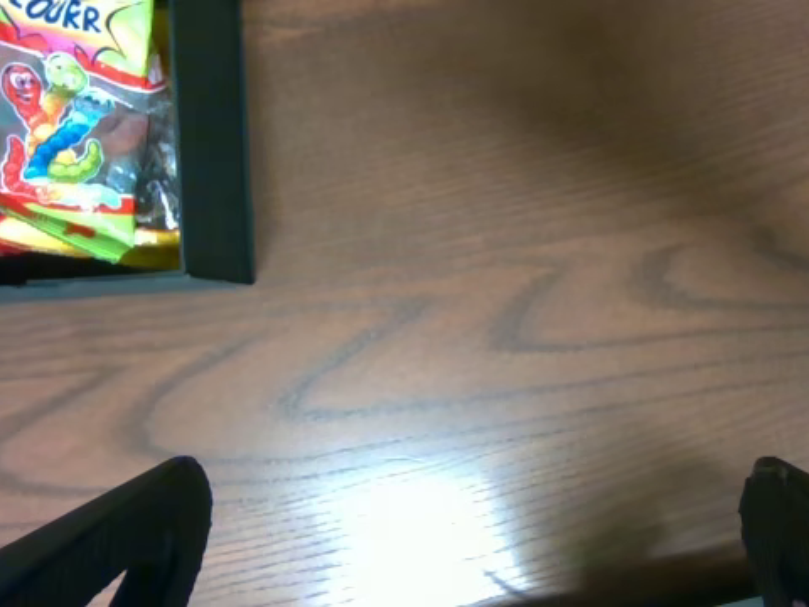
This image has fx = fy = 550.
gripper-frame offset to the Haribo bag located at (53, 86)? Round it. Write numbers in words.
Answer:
Left: twenty centimetres, then up: six centimetres, then forward: twenty centimetres
